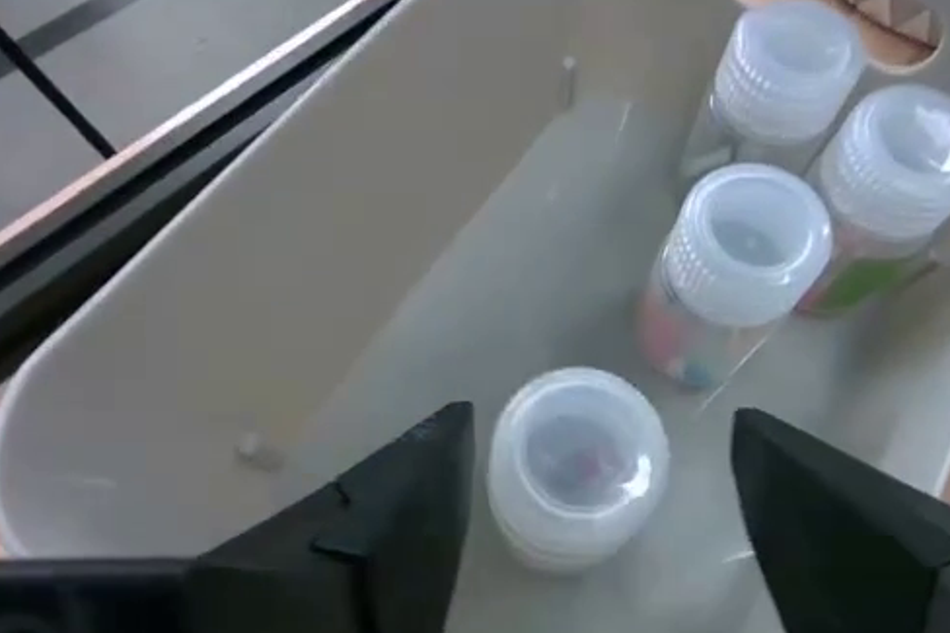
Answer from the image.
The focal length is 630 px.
Query: If the cut-out handle at 894,22 were pushed sideways toward the image's middle, would it go left or right?
Result: Left.
Query: If the image were flipped only top to bottom, which side of the cut-out handle at 894,22 would the pill bottle at 577,460 be on, left or right?
Result: Left.
Query: To touch the cut-out handle at 894,22, would the camera have to travel farther than the pill bottle at 577,460 is from it?
Result: Yes.
